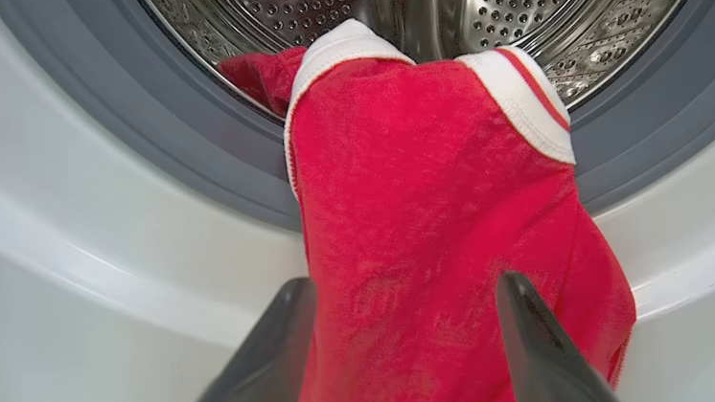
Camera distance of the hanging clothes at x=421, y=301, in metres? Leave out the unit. 0.200
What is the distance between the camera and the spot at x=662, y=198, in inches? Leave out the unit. 8.4
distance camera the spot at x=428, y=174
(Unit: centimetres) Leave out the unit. 16.7
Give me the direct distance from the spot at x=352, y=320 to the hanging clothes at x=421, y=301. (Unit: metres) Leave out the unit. 0.031
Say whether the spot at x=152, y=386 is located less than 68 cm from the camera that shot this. yes
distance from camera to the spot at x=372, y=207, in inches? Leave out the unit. 6.7
